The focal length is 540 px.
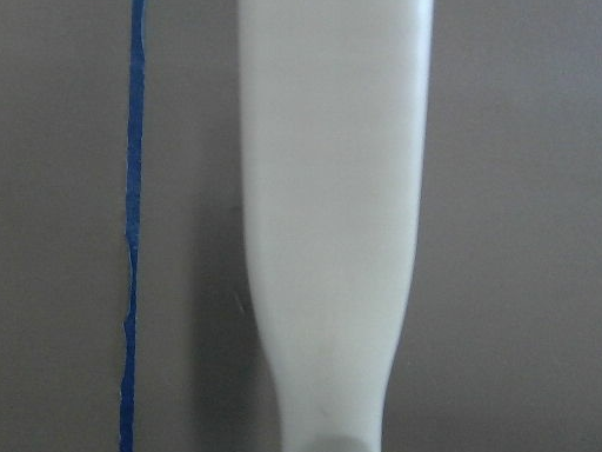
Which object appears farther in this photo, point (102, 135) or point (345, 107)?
point (102, 135)

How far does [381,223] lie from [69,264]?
0.301m

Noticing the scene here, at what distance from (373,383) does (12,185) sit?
31.1 cm

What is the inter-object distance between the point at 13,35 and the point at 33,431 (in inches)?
10.94

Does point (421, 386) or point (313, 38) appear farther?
point (421, 386)

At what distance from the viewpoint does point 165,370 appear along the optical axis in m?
0.391

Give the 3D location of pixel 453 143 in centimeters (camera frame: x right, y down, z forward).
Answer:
(10.4, -5.7, 37.4)

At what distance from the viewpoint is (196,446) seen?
15.94 inches

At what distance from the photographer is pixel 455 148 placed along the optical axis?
14.77 inches

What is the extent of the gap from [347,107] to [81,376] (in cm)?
34.1

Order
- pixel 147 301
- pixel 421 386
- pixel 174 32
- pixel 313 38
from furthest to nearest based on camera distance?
pixel 421 386, pixel 147 301, pixel 174 32, pixel 313 38

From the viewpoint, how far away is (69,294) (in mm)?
375

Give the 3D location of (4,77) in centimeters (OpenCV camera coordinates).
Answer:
(-19.3, -9.7, 34.3)

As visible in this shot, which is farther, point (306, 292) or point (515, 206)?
point (515, 206)

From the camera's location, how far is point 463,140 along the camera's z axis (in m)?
0.374

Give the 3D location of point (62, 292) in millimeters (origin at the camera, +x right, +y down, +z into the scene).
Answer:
(-166, 46, 374)

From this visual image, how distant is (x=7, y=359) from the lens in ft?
1.250

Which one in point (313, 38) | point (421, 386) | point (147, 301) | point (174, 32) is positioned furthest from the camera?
point (421, 386)

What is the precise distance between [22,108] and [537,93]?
343mm

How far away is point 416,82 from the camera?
0.130 metres

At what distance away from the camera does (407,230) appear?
0.443 ft

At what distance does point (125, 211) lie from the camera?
36.7cm

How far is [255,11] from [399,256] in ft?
0.222
